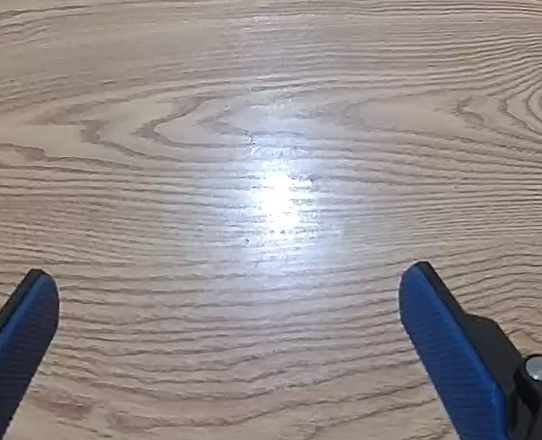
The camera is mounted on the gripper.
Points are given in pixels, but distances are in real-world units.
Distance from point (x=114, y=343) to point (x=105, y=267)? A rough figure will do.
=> The distance is about 39 millimeters.
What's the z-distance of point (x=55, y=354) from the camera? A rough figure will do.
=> Around 197 millimeters.
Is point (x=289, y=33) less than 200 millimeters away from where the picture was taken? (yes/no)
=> no
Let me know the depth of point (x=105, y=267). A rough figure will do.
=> Around 220 millimeters.
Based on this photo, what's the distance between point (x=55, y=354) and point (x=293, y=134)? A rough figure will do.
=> 166 millimeters
